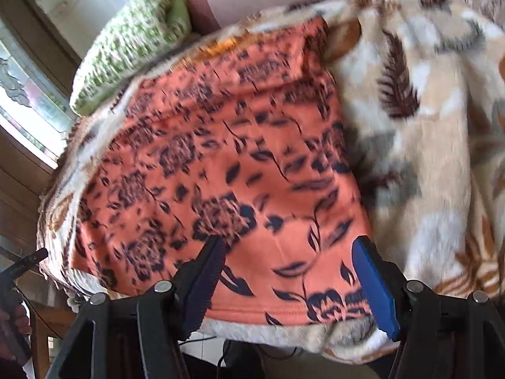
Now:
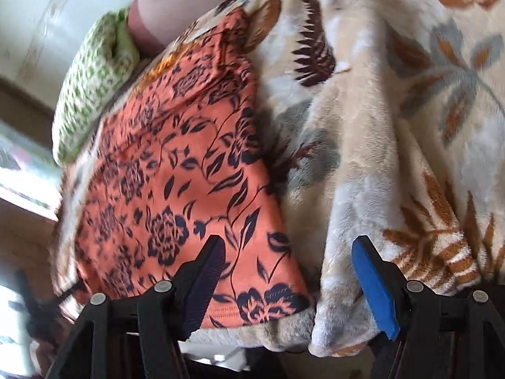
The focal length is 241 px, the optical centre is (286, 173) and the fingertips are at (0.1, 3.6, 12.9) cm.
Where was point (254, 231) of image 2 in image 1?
[345, 237]
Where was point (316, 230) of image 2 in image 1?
[392, 245]
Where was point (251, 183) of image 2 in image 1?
[344, 192]
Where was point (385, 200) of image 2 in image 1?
[460, 230]
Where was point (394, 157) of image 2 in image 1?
[469, 199]
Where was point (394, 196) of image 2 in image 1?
[464, 229]
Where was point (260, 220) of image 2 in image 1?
[355, 228]
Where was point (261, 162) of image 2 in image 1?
[352, 175]
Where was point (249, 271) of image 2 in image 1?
[329, 272]
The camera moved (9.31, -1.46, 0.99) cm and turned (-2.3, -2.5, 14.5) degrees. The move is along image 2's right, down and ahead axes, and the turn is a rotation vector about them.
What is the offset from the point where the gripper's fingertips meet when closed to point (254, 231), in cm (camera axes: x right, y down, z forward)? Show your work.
In image 1: (345, 237)
Lens distortion: small
With the camera's turn undone = (345, 237) rotated by (2.3, 2.5, -14.5) degrees = (369, 209)
Disparity in x = 369 - 254 = 115 px
Pixels from centre = 369 - 286 = 83 px
Depth = (focal length * move right - pixels from centre * move ahead) / disparity = (241 * 9.31 - 83 * 0.99) / 115 = (2243.71 - 82.17) / 115 = 2161.54 / 115 = 18.8 cm
Right of the camera = (x - centre x) * depth / focal length = (254 - 286) * 18.8 / 241 = -2.5 cm
Down from the camera = (y - centre y) * depth / focal length = (231 - 173) * 18.8 / 241 = 4.5 cm
Offset = (right, down, depth) - fingertips = (-2.5, 4.5, 18.8) - (0.1, 3.6, 12.9) = (-2.6, 0.9, 5.9) cm
If I closed now, would that point be between the fingertips? no
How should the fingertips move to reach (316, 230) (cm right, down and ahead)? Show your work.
In image 1: (392, 245)
Lens distortion: too large to triangulate
Estimated depth: about 17.9 cm
Right of the camera = (x - centre x) * depth / focal length = (316 - 286) * 17.9 / 241 = 2.2 cm
Down from the camera = (y - centre y) * depth / focal length = (230 - 173) * 17.9 / 241 = 4.2 cm
Offset = (right, down, depth) - fingertips = (2.2, 4.2, 17.9) - (0.1, 3.6, 12.9) = (2.1, 0.6, 5.0) cm
If I closed now, would that point be between the fingertips? no
